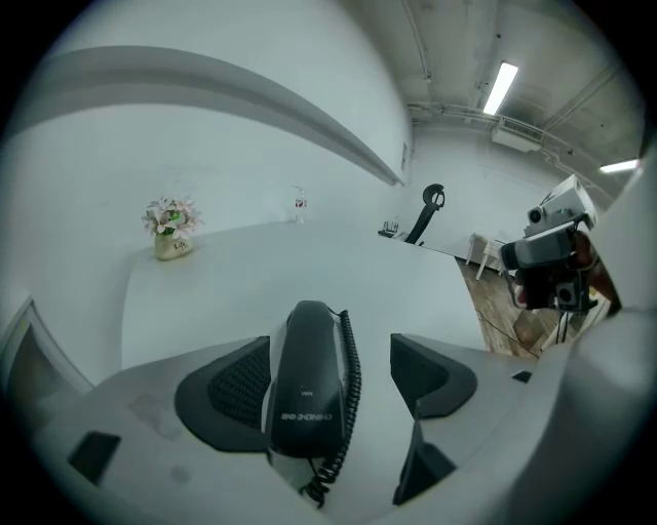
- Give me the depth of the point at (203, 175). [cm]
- That's 50.4 centimeters.
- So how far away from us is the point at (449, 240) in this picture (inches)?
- Close to 117.6 inches.
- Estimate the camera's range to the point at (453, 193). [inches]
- Roughly 105.7 inches from the viewpoint.
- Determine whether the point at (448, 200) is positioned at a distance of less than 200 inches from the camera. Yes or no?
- Yes.
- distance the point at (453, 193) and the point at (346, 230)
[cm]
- 340.1 centimeters
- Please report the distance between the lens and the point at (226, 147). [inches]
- Looks like 20.9 inches.
